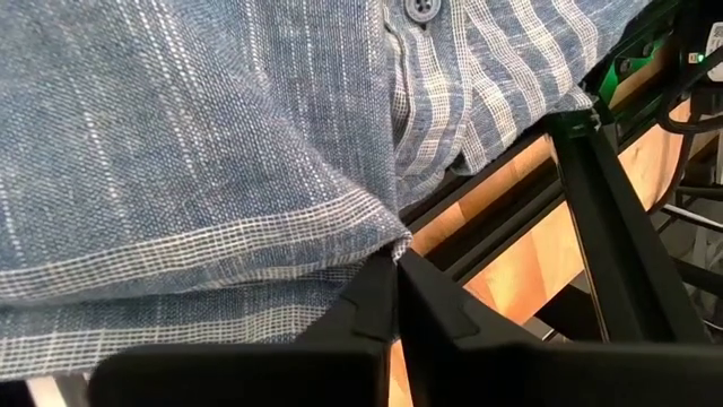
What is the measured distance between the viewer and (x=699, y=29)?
8.91 inches

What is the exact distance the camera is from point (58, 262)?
8.4cm

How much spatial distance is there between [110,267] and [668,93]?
32.0cm

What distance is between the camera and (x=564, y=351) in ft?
0.113

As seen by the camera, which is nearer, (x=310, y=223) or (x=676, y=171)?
(x=310, y=223)

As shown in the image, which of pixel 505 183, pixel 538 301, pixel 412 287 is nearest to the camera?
pixel 412 287

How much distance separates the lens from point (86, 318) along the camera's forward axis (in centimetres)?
9.8

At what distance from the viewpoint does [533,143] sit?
0.211m

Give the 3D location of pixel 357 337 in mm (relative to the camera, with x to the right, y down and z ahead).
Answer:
(-1, 20, 57)

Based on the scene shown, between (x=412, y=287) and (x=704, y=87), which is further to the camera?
(x=704, y=87)

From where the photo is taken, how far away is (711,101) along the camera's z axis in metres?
0.255

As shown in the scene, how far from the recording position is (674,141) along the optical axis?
0.304 meters

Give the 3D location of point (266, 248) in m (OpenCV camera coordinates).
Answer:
(-0.024, 0.011, 0.094)

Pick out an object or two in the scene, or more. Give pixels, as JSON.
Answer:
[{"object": "dark frame rail", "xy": [611, 226]}]

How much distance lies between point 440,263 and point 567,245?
0.437 ft

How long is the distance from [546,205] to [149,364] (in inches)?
9.56

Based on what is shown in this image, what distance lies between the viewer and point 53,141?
0.273 feet

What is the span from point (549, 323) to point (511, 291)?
0.258m
